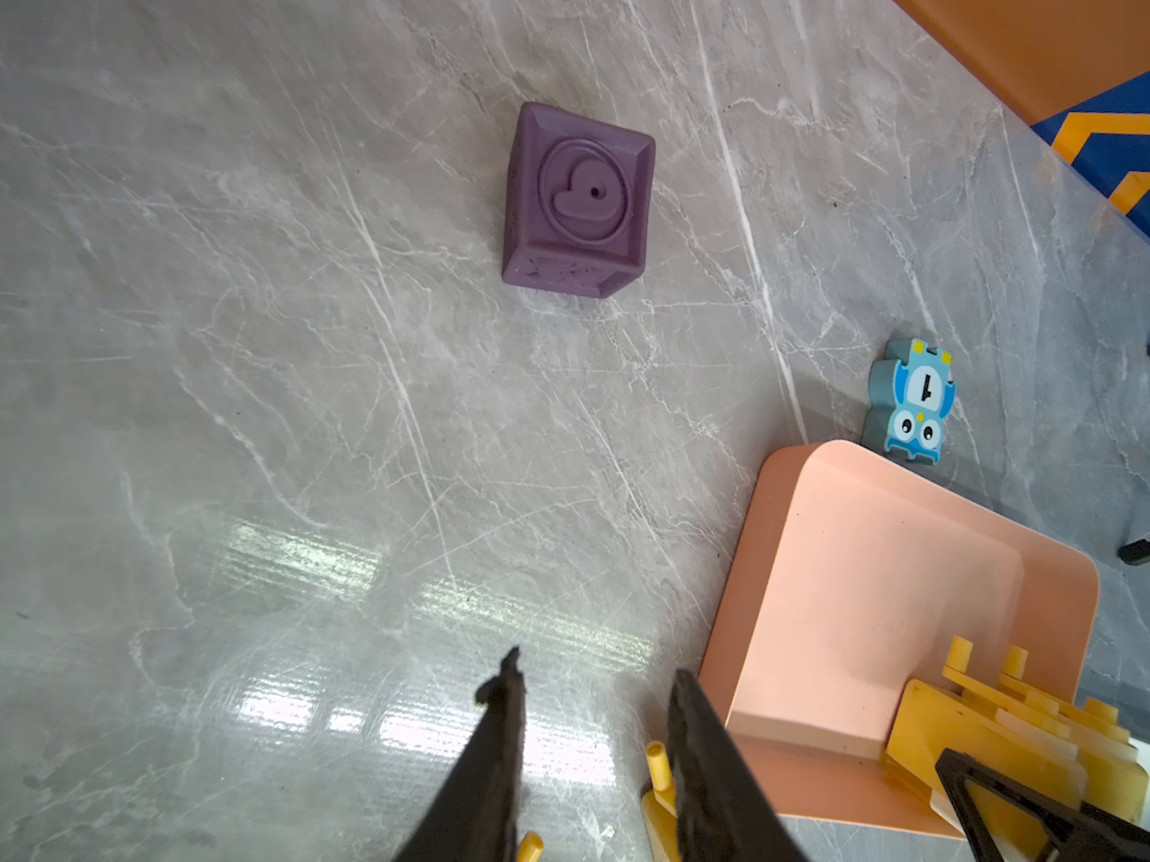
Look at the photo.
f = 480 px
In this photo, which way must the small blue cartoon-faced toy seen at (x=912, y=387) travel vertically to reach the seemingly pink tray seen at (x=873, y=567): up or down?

down

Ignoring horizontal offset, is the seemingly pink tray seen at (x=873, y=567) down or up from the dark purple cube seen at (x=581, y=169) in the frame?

down

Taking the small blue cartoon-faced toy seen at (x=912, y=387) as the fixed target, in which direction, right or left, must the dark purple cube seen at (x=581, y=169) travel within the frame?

right

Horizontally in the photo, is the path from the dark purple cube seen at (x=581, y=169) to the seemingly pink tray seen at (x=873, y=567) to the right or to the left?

right

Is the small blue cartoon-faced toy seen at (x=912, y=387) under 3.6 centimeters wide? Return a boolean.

False

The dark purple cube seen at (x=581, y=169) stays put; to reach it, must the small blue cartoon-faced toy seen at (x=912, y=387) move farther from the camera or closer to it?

closer

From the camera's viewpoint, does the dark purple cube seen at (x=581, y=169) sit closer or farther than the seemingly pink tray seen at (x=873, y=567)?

closer

